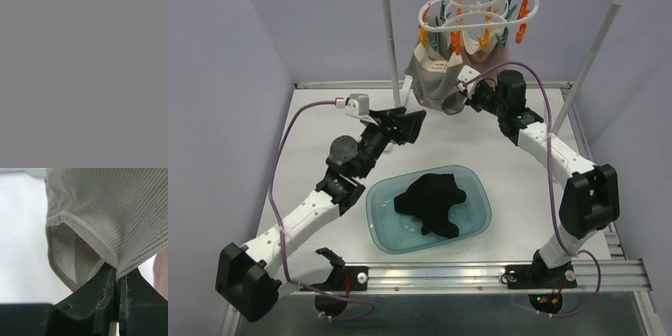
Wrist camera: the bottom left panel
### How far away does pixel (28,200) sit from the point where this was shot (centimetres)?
41.9cm

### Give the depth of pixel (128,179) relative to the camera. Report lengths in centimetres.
11.0cm

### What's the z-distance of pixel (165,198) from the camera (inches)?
3.9in

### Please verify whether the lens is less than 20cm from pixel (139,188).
yes

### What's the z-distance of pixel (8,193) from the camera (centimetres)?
40.9cm

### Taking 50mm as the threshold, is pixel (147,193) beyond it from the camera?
yes

